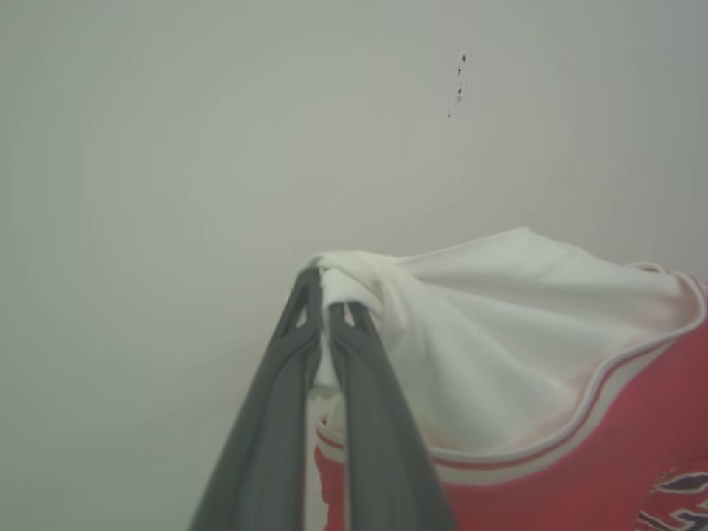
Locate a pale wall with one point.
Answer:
(89,184)

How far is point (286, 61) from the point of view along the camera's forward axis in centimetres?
37.1

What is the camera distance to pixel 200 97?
0.356m

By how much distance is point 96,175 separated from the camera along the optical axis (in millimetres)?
342

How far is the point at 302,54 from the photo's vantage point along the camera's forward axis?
1.231 feet

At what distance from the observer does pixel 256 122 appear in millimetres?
374

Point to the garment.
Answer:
[672,413]

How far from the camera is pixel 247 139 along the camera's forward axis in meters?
0.375

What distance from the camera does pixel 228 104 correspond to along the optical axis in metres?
0.362
